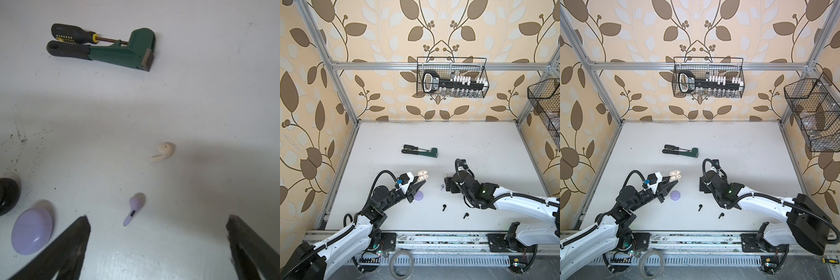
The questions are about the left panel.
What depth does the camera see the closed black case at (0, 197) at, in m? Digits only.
0.214
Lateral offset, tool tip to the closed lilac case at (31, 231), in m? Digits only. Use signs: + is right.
-0.151
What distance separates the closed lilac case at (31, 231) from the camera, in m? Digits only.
0.188
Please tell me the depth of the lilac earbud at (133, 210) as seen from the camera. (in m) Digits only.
0.183
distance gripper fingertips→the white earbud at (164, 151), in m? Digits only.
0.113
